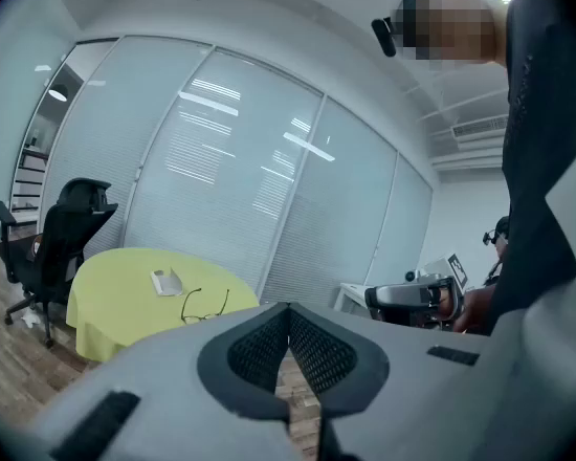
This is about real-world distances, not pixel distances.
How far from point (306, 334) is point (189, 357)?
6.1 cm

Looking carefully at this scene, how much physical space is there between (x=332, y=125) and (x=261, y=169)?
0.81 metres

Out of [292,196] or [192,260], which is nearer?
[192,260]

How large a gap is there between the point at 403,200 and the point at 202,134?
2177 millimetres

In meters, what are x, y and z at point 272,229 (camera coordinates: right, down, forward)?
(-0.114, -0.004, 1.176)

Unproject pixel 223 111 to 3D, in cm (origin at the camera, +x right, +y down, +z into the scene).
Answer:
(-47.7, -88.0, 94.8)

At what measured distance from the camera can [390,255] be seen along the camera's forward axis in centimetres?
165.9

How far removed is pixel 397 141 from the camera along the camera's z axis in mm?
1564

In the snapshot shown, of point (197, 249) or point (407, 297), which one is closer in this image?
point (407, 297)

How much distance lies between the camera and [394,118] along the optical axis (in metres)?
1.53

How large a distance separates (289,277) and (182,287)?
845 mm

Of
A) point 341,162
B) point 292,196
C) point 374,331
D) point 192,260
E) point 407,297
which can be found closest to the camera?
point 374,331

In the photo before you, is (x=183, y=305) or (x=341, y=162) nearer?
(x=183, y=305)

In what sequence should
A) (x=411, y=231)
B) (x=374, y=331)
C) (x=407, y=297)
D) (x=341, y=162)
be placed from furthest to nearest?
1. (x=411, y=231)
2. (x=341, y=162)
3. (x=407, y=297)
4. (x=374, y=331)

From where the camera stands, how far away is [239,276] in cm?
112.6

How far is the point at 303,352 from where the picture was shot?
0.08 m

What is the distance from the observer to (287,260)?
48.43 inches

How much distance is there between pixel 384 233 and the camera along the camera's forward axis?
1585 millimetres

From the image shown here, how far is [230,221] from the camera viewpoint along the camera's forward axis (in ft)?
3.51

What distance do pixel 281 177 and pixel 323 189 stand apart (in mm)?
369

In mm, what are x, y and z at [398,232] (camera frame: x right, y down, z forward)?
(1324, 27, 1675)

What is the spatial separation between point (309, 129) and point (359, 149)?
1.841 feet

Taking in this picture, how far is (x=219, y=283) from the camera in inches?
29.84
